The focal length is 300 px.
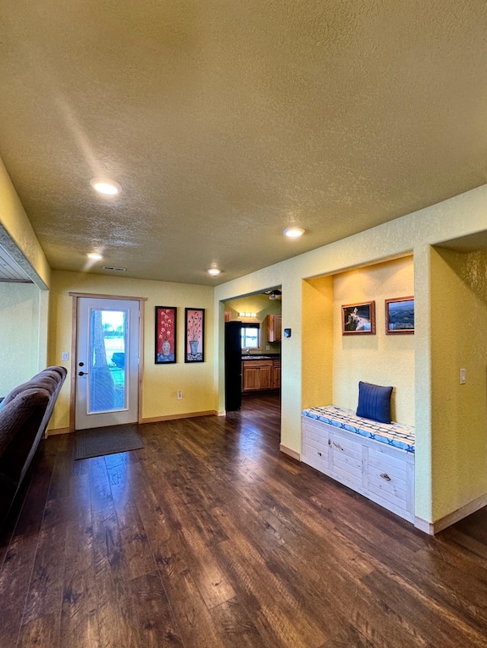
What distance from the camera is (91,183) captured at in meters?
2.03

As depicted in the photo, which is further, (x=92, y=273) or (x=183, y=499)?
(x=92, y=273)

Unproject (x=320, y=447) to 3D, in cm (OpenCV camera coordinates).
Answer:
(84, 135, 327)

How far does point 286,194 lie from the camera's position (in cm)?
218

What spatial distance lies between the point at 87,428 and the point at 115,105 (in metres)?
4.66

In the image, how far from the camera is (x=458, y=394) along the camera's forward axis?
2.44m

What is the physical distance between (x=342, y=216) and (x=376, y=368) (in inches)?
66.1

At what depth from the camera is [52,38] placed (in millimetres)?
1050

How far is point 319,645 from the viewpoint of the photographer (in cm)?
138

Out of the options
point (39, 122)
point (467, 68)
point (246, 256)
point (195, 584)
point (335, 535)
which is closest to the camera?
point (467, 68)

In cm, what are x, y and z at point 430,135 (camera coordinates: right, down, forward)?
(93, -94, 155)

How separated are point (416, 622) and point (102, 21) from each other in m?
2.86

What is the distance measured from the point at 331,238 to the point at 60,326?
408cm

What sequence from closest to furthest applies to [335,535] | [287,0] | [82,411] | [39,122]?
[287,0], [39,122], [335,535], [82,411]

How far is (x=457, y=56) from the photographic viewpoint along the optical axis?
1123 mm

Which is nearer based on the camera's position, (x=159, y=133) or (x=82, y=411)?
(x=159, y=133)

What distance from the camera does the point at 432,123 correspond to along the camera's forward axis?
1.47 m

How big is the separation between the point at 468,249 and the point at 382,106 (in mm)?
1677

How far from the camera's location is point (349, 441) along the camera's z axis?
9.65 feet

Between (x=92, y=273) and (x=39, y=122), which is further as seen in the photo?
(x=92, y=273)

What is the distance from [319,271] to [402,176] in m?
1.51

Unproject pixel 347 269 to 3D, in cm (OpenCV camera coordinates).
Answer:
(107, -56, 313)

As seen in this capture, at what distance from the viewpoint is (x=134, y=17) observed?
99 cm
